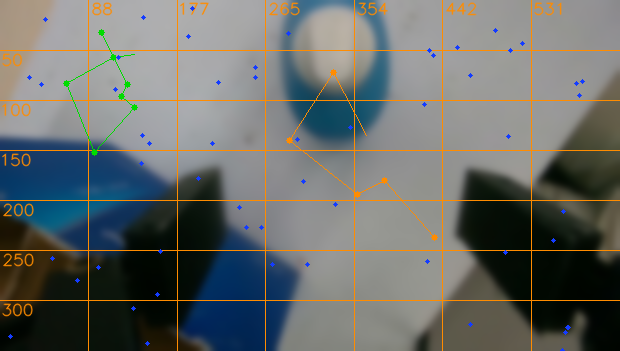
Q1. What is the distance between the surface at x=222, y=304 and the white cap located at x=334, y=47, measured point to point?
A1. 178 millimetres

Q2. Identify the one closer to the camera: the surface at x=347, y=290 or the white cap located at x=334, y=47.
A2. The white cap located at x=334, y=47

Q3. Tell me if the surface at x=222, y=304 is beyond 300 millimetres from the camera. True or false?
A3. False

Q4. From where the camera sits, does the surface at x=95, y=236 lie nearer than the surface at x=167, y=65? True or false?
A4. True

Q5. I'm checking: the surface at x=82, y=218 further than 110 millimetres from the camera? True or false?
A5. True

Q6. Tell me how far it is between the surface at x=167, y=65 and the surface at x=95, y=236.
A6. 196 millimetres

